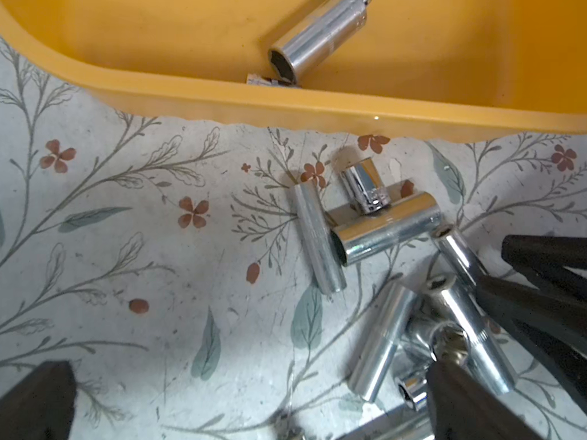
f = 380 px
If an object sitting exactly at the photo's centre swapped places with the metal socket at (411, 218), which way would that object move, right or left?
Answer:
Right.
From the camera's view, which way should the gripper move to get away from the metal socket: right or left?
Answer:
Left.
